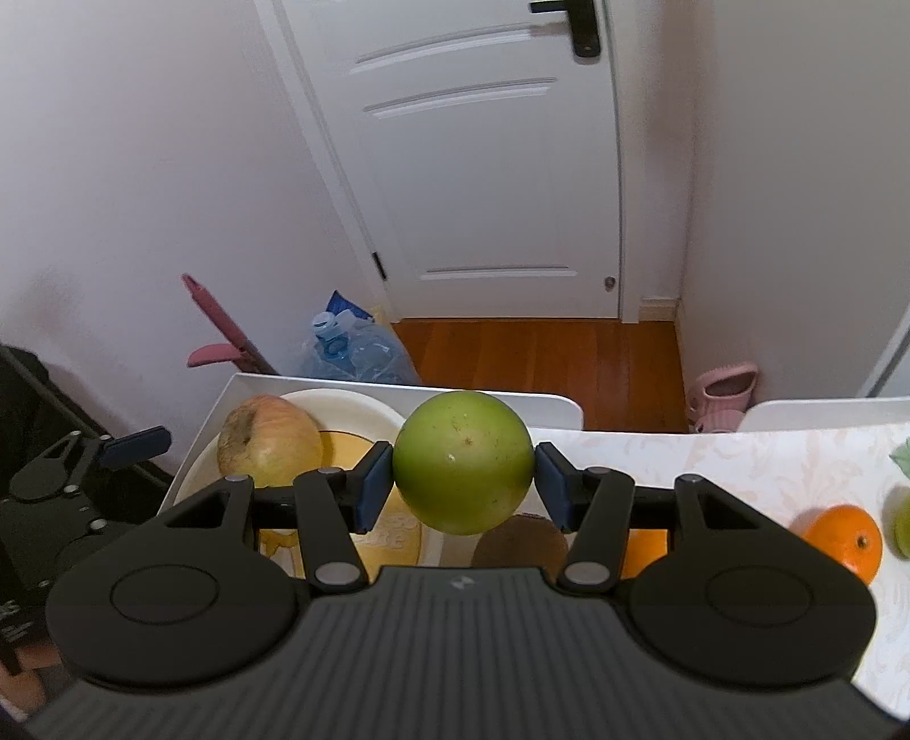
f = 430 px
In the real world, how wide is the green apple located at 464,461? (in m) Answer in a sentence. The real width of the green apple located at 464,461 is roughly 0.05 meters.
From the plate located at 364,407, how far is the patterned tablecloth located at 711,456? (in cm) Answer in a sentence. The plate located at 364,407 and the patterned tablecloth located at 711,456 are 23 centimeters apart.
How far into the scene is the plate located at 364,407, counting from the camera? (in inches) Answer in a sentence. The plate located at 364,407 has a depth from the camera of 11 inches.
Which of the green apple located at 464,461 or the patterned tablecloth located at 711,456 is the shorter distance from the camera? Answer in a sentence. Between the green apple located at 464,461 and the patterned tablecloth located at 711,456, the one closer to the camera is the green apple.
